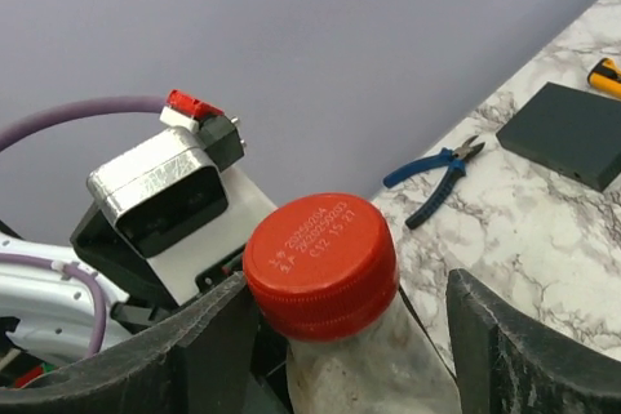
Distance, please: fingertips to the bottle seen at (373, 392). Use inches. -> about 1.4 inches
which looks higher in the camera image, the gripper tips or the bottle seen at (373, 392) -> the gripper tips
